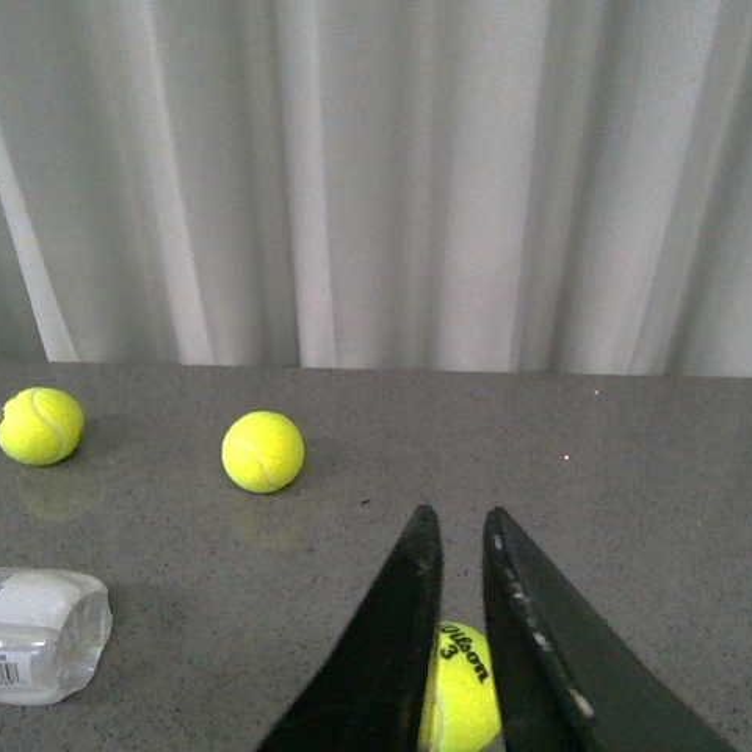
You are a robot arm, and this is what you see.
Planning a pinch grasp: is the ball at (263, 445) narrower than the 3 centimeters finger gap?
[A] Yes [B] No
[B]
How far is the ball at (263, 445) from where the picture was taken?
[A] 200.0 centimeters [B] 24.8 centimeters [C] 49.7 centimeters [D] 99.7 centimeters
[C]
